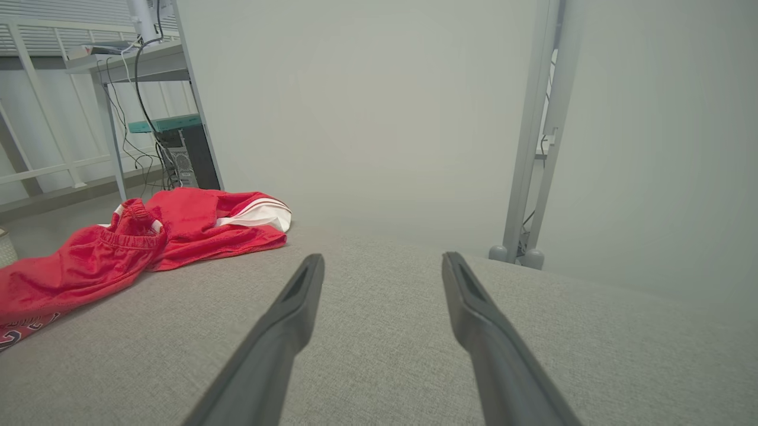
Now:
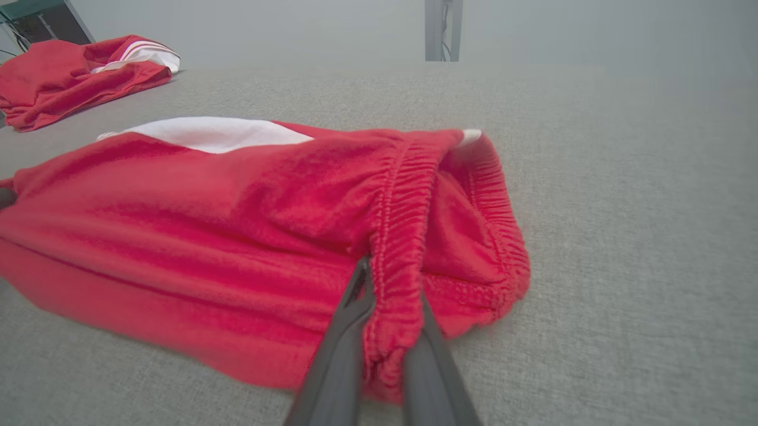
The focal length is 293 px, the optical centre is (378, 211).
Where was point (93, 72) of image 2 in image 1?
[219, 224]
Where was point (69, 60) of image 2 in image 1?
[204, 213]
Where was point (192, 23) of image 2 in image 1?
[300, 168]
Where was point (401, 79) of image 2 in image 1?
[521, 314]
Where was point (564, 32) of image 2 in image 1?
[662, 237]
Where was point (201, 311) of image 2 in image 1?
out of view
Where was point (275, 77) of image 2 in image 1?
[384, 272]
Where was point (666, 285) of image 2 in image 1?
out of view
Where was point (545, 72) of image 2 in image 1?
[685, 335]
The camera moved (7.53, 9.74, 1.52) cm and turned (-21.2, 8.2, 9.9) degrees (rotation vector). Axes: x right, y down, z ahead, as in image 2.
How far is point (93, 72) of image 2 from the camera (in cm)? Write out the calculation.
Match in image 1: (219, 224)
Lens distortion: too large to triangulate
Estimated depth ~ 37.4 cm
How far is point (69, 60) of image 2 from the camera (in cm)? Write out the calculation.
Match in image 1: (204, 213)
Lens distortion: too large to triangulate
Estimated depth ~ 35.6 cm
